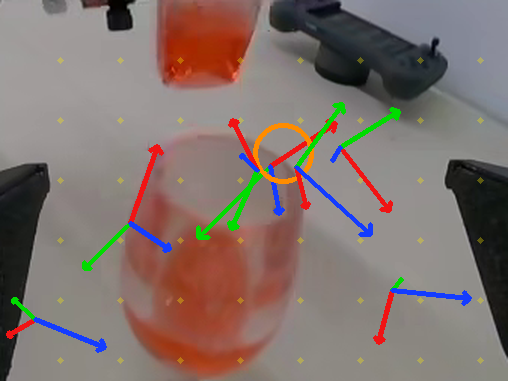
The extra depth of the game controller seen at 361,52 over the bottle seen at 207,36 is 0.319 m.
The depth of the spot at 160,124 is 0.526 m.
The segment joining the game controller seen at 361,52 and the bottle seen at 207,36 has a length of 0.353 m.
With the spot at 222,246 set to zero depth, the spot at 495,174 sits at -0.101 m.
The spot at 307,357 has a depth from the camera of 0.369 m.
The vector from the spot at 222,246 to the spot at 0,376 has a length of 0.121 m.
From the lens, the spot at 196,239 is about 0.197 m away.
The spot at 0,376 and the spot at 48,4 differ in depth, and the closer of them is the spot at 0,376.
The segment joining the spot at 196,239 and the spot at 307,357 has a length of 0.197 m.
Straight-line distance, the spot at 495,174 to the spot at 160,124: 0.450 m.
